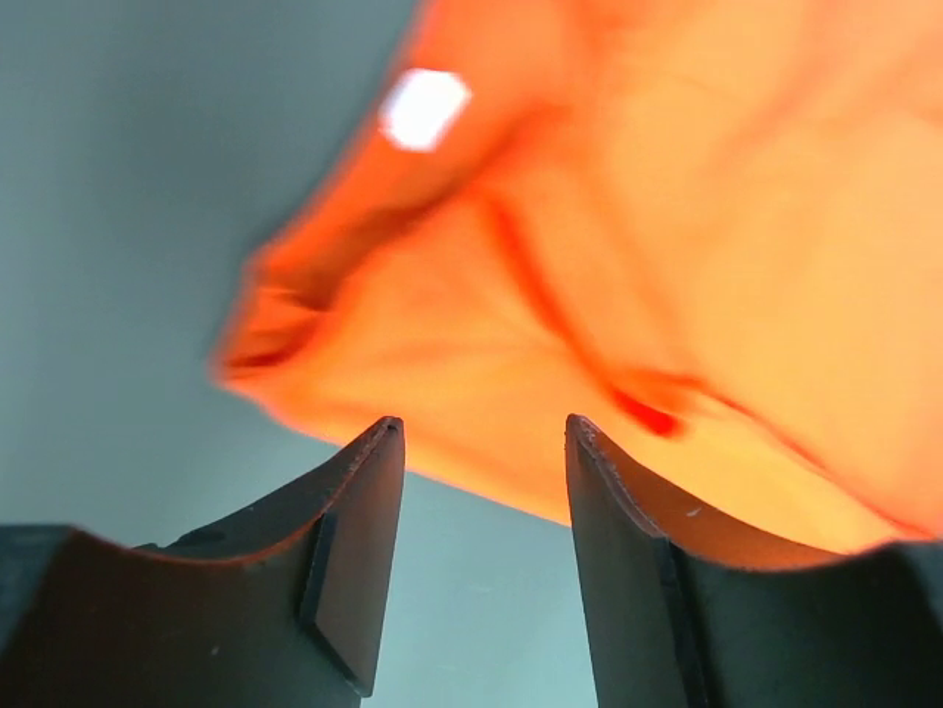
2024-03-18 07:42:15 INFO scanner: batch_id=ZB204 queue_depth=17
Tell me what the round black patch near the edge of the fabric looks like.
The patch near the fabric's edge is white and roughly rectangular, not round and black.

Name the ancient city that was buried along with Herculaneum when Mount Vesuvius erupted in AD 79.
Pompeii

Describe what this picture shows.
A blurry, rumpled orange cloth with a small white patch near its edge lies on a grey-green surface, with two dark gripper fingers in the foreground.

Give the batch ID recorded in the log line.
ZB204

What is the distance that the fingertips are from the orange cloth at (x=619, y=280) in metres?
approx. 0.144 meters

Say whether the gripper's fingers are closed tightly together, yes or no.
No, there is a wide gap between the two fingers.

